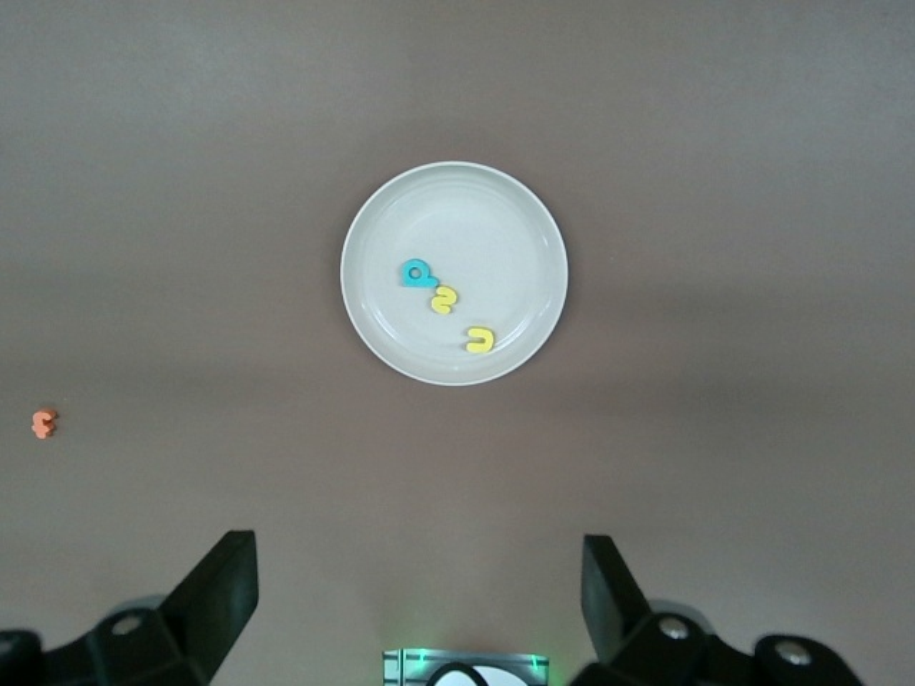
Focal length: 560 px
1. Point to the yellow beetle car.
yellow beetle car not visible
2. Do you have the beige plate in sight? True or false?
true
